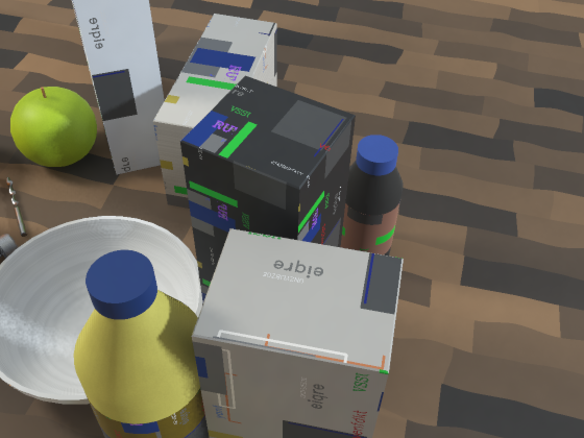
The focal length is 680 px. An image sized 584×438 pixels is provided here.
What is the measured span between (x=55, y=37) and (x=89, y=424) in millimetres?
480

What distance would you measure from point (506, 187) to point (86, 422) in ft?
1.364

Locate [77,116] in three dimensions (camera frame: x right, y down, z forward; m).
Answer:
(-0.188, -0.090, 0.599)

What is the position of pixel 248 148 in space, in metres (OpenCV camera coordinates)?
(-0.023, -0.037, 0.356)

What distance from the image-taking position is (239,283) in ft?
1.100

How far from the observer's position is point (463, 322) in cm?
53.0

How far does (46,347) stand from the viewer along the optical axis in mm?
504

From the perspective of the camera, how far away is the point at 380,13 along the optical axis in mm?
824

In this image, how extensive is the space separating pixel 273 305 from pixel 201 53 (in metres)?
0.333

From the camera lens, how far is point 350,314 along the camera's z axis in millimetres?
324

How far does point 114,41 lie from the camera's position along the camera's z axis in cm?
53.1

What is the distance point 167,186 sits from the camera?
0.588 meters

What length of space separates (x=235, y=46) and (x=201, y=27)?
212 mm

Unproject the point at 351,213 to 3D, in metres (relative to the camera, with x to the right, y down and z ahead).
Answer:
(0.046, -0.004, 0.517)

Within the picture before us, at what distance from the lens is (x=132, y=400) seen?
0.329m

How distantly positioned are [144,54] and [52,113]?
10.5 centimetres

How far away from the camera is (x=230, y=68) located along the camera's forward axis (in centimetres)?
58.0
